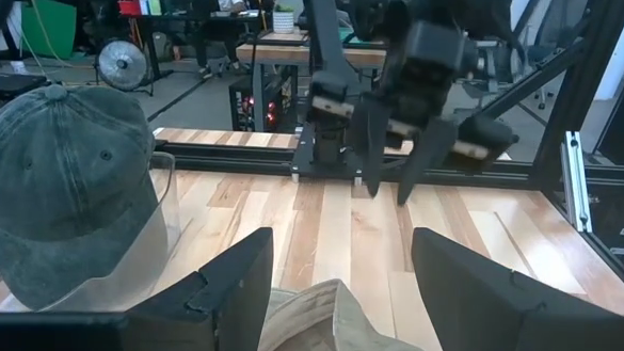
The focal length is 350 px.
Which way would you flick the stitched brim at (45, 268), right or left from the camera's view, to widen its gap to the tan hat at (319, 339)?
left
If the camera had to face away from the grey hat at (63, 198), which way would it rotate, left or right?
right
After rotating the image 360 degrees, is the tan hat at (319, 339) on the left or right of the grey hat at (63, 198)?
right
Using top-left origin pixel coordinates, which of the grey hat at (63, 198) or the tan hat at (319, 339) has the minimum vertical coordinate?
the grey hat
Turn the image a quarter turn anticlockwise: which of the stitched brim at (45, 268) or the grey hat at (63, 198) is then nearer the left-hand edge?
the grey hat
